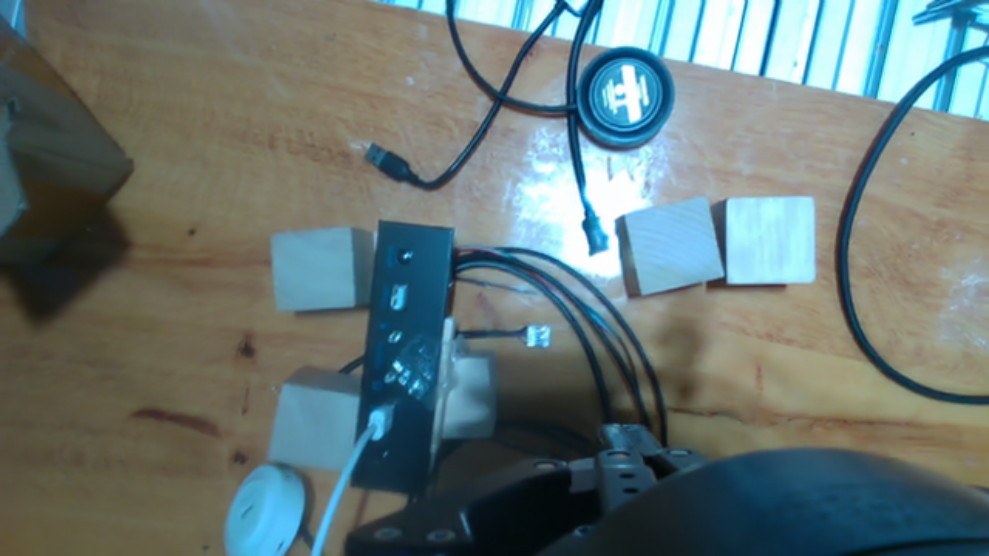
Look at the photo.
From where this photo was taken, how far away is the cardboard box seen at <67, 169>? Approximately 411 mm
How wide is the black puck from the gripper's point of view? Approximately 57 mm
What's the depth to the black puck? Approximately 431 mm
